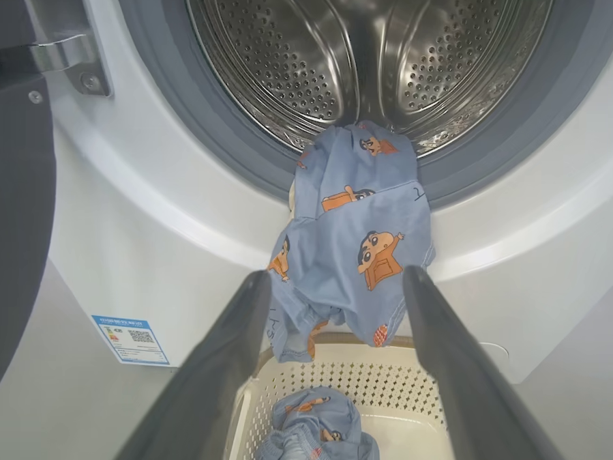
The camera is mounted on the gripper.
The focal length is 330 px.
- nearest pick (the point at [153, 243], the point at [394, 340]): The point at [153, 243].
- distance camera to the point at [114, 147]: 11.5 in.
- the point at [184, 321] camera depth: 16.0 in.
- greater camera distance (the point at [80, 66], the point at [429, 446]): The point at [429, 446].
